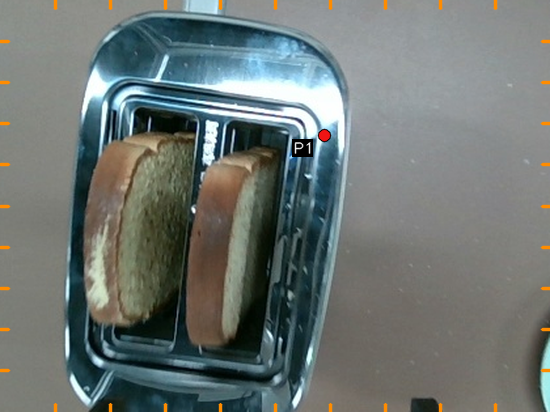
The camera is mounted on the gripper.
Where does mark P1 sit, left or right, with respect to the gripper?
right
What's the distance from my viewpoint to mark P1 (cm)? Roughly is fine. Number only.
28
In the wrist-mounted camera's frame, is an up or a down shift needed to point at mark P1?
up
